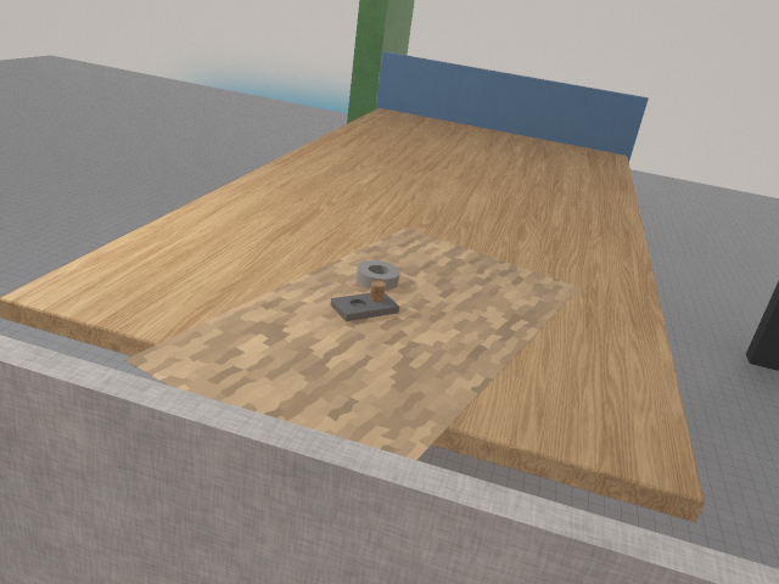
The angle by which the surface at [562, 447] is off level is 0°.
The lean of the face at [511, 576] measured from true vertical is 0°.
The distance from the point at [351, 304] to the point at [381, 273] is 13.0 centimetres.
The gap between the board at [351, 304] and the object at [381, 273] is 2.3 centimetres.
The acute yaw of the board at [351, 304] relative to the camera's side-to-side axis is 30°.
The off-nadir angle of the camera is 64°.
